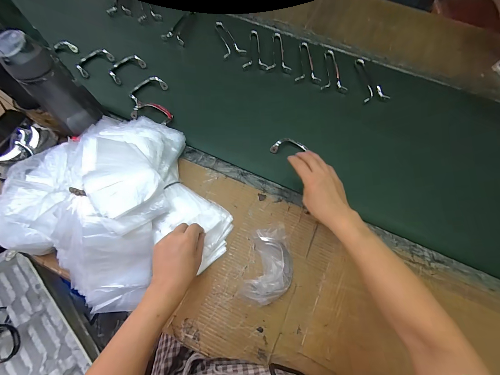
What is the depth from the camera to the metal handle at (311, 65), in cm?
67.7
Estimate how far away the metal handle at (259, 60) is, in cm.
68.8
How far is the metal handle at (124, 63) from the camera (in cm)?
63.4
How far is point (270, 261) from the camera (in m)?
0.417
